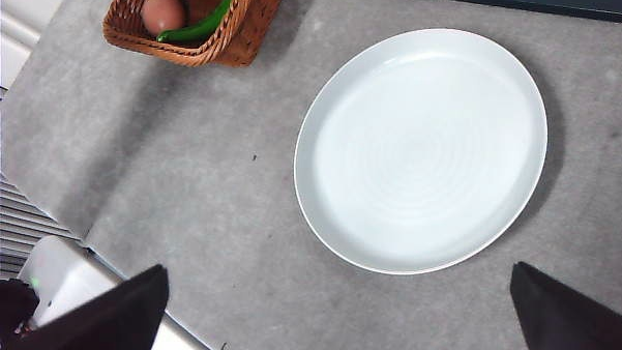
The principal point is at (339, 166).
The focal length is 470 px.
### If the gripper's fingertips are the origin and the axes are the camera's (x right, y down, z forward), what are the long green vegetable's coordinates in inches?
-5.1, -6.5, 12.9

